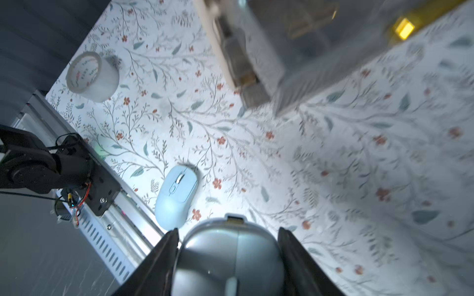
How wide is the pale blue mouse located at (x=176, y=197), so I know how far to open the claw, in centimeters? 5.6
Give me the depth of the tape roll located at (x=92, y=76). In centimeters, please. 38.4
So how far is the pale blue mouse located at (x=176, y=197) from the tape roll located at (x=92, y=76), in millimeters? 342
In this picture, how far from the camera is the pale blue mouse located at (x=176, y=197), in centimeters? 27.6
